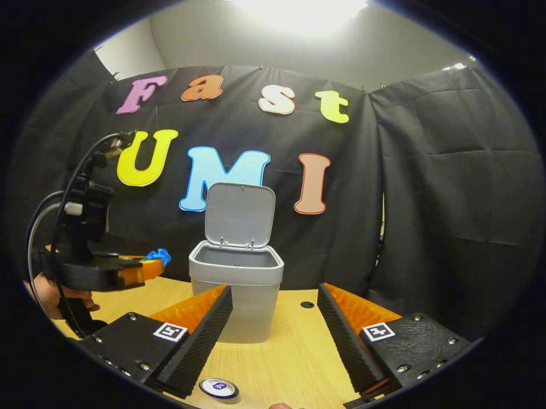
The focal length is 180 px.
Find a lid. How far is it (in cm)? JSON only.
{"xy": [239, 203], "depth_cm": 48.8}
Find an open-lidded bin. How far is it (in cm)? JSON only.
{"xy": [234, 260], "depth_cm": 51.5}
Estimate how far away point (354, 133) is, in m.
0.796
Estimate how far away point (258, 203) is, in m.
0.497
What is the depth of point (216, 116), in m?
0.684
